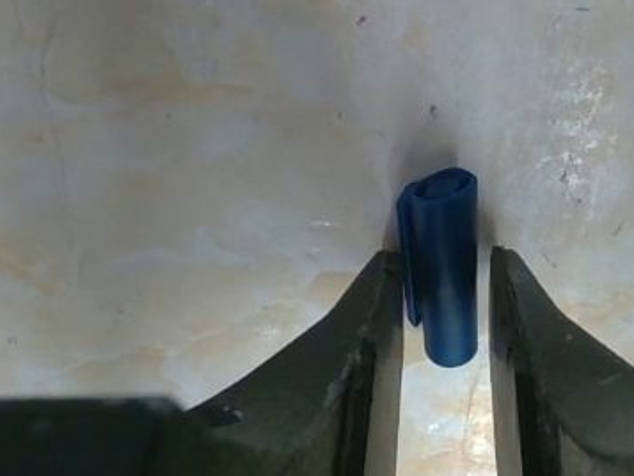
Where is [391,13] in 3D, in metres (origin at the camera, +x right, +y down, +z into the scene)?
(0.012, -0.037, 0.124)

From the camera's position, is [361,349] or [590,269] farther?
[590,269]

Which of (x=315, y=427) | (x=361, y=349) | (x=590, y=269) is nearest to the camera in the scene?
(x=315, y=427)

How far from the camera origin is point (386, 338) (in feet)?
0.373

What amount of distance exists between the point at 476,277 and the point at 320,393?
0.077 m

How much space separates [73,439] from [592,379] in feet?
0.214

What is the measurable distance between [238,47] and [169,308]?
5.7cm

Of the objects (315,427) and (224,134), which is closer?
(315,427)

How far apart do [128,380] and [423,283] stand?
6.7 centimetres

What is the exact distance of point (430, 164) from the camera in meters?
0.140

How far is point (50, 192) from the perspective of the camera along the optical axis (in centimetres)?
14.5

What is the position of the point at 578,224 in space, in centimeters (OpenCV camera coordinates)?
(5.2, -0.2, 14.8)

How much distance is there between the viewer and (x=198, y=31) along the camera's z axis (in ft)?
0.417

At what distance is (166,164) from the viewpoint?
14.1 cm

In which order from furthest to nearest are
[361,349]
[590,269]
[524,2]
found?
1. [590,269]
2. [524,2]
3. [361,349]

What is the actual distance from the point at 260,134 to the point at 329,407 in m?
0.068

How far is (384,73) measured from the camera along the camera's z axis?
13.0cm

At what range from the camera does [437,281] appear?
0.474ft

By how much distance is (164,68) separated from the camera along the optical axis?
0.430ft

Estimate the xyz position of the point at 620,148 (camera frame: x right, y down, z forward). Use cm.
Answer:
(5.7, -1.7, 13.8)

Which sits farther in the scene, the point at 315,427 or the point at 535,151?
the point at 535,151

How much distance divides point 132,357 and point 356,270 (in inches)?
1.96

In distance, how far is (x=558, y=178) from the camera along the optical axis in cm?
14.2
